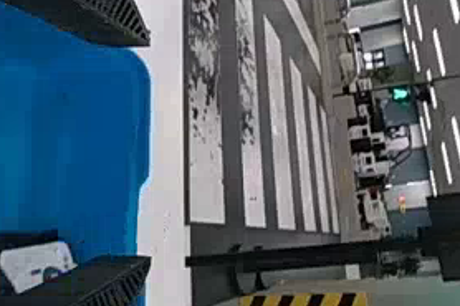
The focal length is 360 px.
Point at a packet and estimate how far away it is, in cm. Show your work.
Location: (33, 265)
Opposite edges: (6, 274), (69, 249)
Size in the image = √((69 - 6)² + (274 - 249)²) = 68 px
Physical size ≈ 4.9 cm
Depth = focal length × physical size / size in the image = 360 × 4.9 / 68 = 25.9 cm
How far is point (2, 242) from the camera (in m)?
0.25
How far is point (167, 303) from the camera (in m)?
0.45
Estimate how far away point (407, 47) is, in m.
7.54
